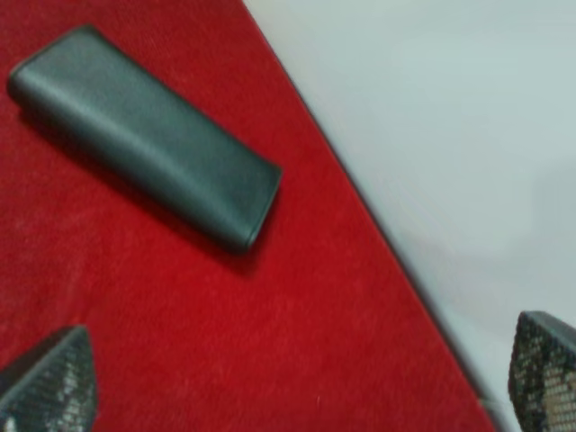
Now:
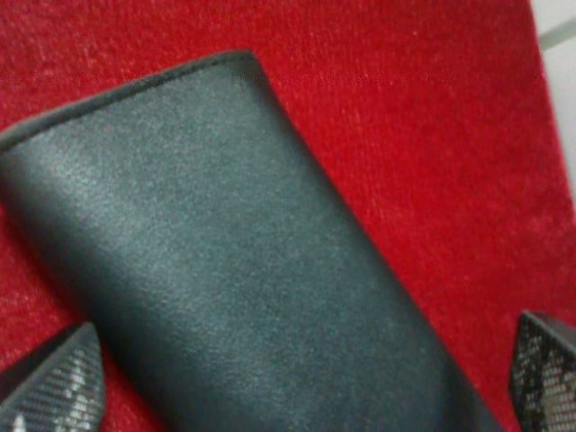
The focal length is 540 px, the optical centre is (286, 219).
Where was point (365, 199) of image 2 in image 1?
[174, 77]
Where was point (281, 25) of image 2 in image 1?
[112, 15]
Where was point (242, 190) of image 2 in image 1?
[106, 73]
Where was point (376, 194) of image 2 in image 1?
[178, 74]
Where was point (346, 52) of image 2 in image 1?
[146, 18]
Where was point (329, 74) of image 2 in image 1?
[140, 29]
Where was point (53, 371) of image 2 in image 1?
on the gripper
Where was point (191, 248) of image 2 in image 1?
[93, 95]
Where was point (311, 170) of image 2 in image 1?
[132, 63]
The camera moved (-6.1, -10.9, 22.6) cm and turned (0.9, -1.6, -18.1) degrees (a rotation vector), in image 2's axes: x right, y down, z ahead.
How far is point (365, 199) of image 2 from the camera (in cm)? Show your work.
Match in image 1: (174, 77)
Lens distortion: small
Corrected for the turn = (174, 77) rotated by (-0.9, 1.6, 18.1) degrees = (238, 61)
Shift in y = 61 - 199 = -138 px
Pixels from centre = 61 - 219 = -158 px
Depth = (focal length * move down - pixels from centre * move ahead) / shift = (540 * (-10.9) - (-158) * 22.6) / (-138) = (-5886 - (-3570.8)) / (-138) = -2315.2 / (-138) = 16.8 cm
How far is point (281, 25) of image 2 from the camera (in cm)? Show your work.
Match in image 1: (112, 15)
Lens distortion: small
Corrected for the turn = (112, 15) rotated by (-0.9, 1.6, 18.1) degrees = (199, -15)
Shift in x = 199 - 281 = -82 px
Pixels from centre = 199 - 286 = -87 px
Depth = (focal length * move right - pixels from centre * move ahead) / shift = (540 * (-6.1) - (-87) * 22.6) / (-82) = (-3294 - (-1966.2)) / (-82) = -1327.8 / (-82) = 16.2 cm
